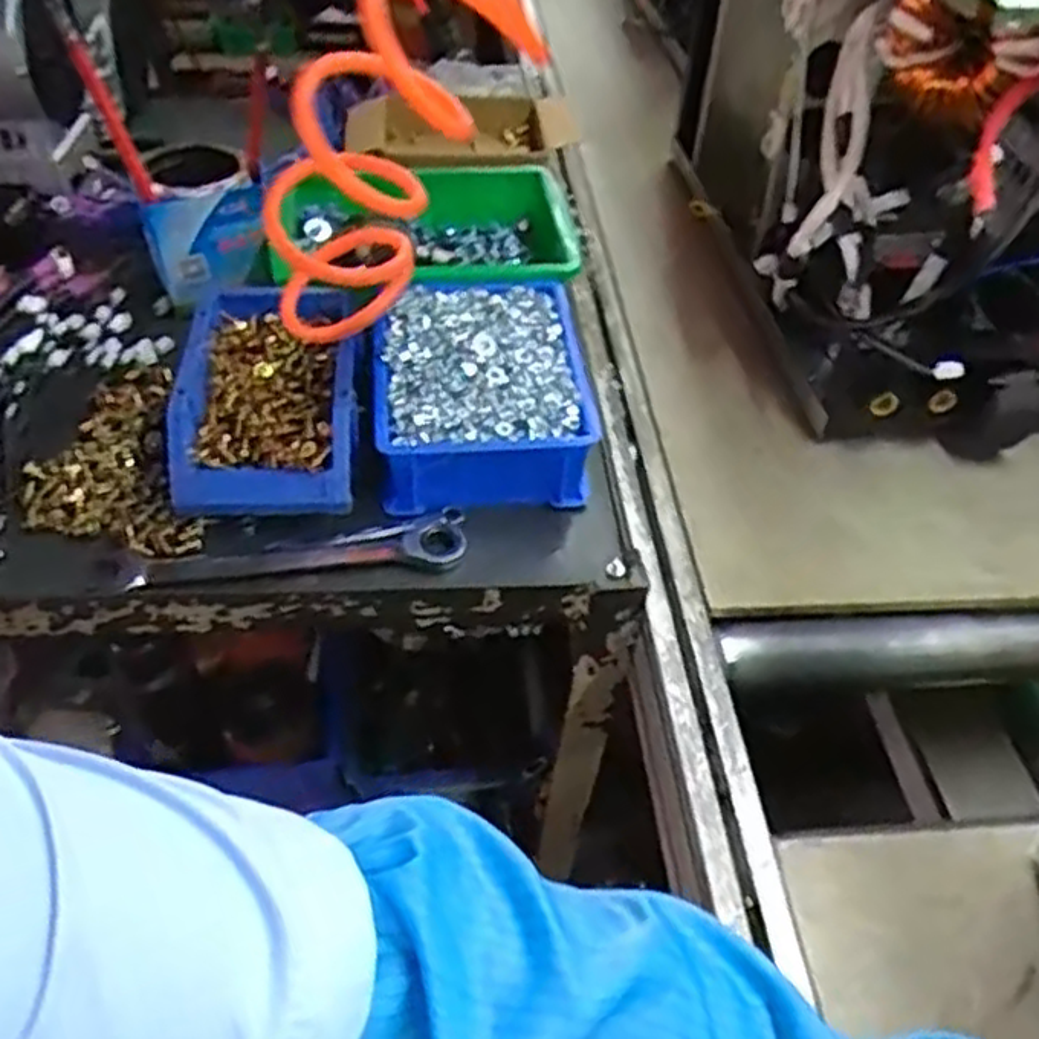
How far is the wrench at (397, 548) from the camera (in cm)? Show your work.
Edge pixels: (97, 567), (466, 544)
True span across the line of sight ~ 24.0 cm
Apparent span = sqrt((466 - 97)**2 + (567 - 544)**2) = 370 px
Focal length ~ 930 px
Depth = focal length * true span / apparent span = 930 * 24.0 / 370 = 60.3 cm
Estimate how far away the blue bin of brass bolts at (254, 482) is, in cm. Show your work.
Edge pixels: (263, 288), (263, 516)
True span across the line of sight ~ 16.2 cm
Apparent span = 516 - 288 = 228 px
Depth = focal length * true span / apparent span = 930 * 16.2 / 228 = 66.1 cm
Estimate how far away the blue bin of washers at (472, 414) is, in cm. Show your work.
Edge pixels: (485, 284), (485, 506)
True span across the line of sight ~ 16.5 cm
Apparent span = 506 - 284 = 222 px
Depth = focal length * true span / apparent span = 930 * 16.5 / 222 = 69.1 cm
